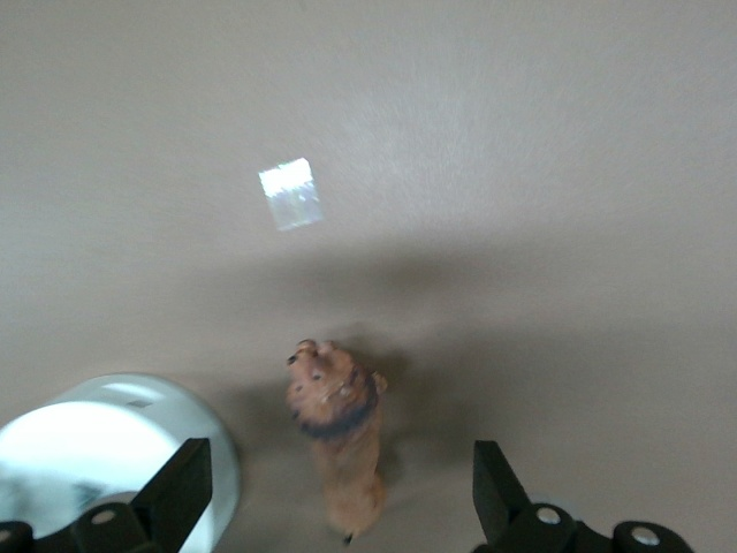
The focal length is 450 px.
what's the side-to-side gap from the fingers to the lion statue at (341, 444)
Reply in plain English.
0.1 centimetres left, more or less.
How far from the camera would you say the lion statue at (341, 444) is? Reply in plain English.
Somewhere near 16.7 centimetres.
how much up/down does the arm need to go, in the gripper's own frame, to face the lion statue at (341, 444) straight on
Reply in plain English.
Just 0.1 centimetres up.
